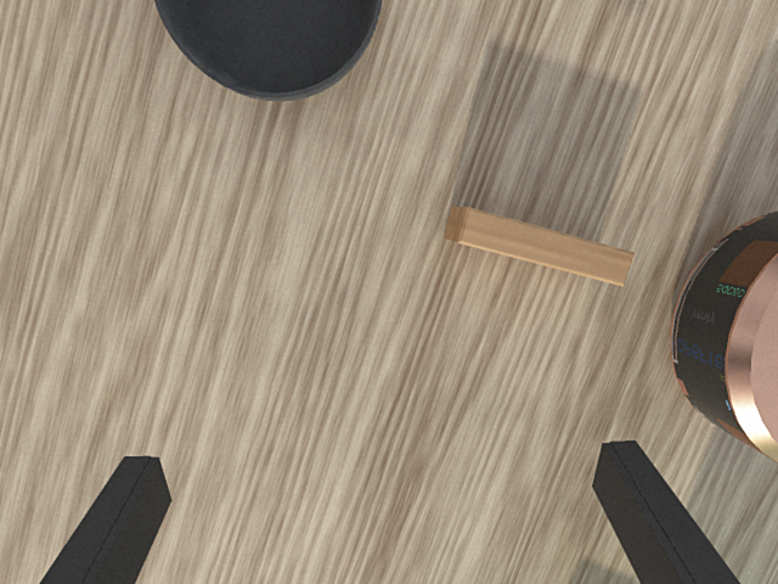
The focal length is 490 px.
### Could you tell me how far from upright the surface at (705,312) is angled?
0 deg.

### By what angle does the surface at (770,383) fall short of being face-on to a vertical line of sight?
0 deg.

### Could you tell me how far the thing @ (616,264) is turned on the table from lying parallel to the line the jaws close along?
16 deg.

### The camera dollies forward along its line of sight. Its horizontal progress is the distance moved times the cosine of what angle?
79 deg.

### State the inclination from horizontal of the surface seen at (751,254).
90 deg.

